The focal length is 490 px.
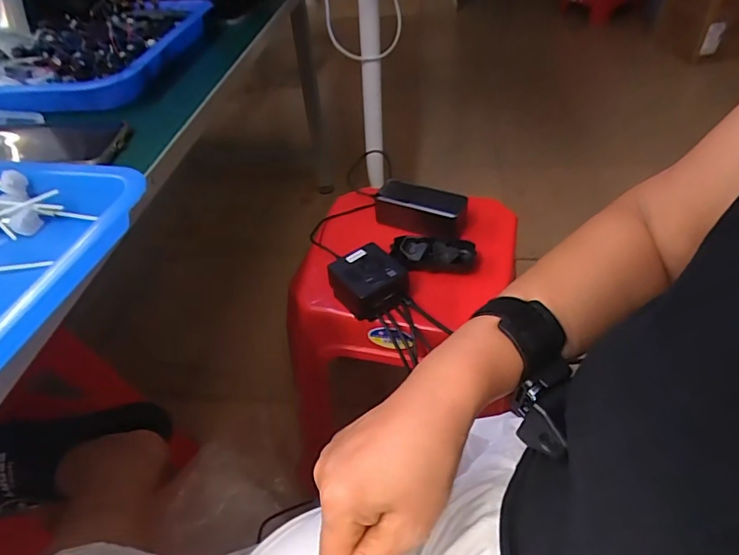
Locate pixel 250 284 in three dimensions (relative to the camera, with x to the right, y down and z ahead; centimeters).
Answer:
(-32.0, 1.8, 131.4)

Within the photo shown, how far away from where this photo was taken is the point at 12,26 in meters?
0.52

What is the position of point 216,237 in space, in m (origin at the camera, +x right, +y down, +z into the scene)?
(-0.443, -0.117, 1.419)

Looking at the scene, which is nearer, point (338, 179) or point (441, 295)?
point (441, 295)

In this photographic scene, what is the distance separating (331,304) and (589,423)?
1.352 ft

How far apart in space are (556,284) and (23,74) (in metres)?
0.56

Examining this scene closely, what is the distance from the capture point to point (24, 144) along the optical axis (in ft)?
1.82

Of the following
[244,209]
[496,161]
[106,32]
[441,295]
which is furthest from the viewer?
[496,161]

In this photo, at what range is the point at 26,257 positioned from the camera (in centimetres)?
34.9

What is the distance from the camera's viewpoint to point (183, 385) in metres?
1.06

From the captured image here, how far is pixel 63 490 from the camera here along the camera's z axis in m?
0.54

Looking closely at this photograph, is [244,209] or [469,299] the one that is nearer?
[469,299]

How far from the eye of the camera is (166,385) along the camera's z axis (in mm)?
1048

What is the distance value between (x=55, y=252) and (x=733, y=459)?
1.349 feet

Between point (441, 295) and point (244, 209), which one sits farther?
point (244, 209)

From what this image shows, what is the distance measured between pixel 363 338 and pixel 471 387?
351 mm

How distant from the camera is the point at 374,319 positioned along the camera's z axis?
0.60m

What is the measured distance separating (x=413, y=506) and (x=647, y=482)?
0.11m

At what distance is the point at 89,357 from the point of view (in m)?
0.75

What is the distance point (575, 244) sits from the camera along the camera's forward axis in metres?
0.35

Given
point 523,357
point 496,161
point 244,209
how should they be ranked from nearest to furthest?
point 523,357
point 244,209
point 496,161

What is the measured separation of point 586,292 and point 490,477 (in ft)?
0.48

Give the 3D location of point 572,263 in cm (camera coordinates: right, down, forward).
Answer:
(13.9, -0.9, 33.4)
